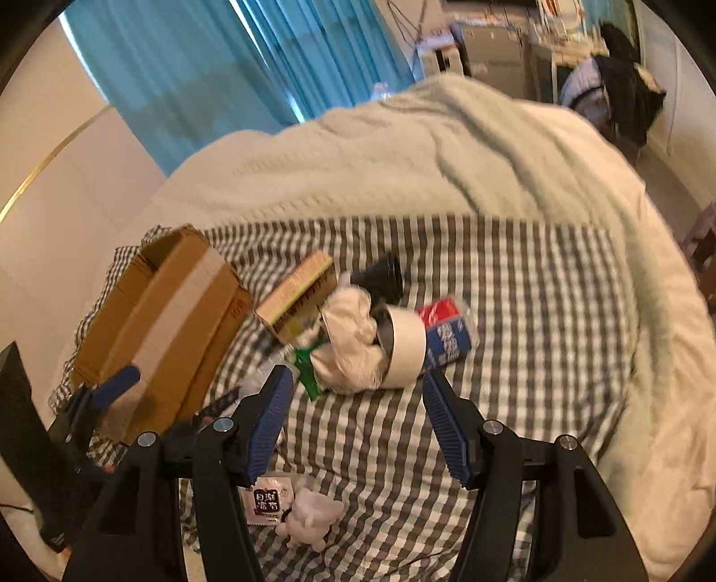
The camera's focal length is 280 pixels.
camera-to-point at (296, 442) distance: 25.9 cm
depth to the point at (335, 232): 37.9 cm
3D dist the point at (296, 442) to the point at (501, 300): 27.1 cm
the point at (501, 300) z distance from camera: 27.9 cm
